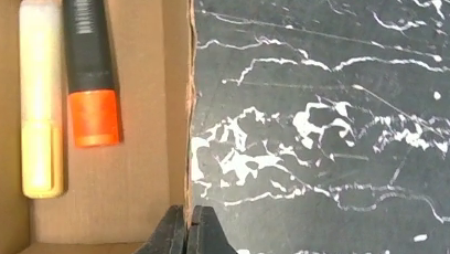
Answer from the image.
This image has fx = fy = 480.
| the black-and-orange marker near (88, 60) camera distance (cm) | 28.0 |
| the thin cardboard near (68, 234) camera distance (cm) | 29.4 |
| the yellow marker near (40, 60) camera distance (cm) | 28.0 |
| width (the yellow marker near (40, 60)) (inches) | 0.9 |
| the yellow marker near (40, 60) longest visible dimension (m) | 0.116 |
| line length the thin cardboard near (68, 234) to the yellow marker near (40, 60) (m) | 0.106 |
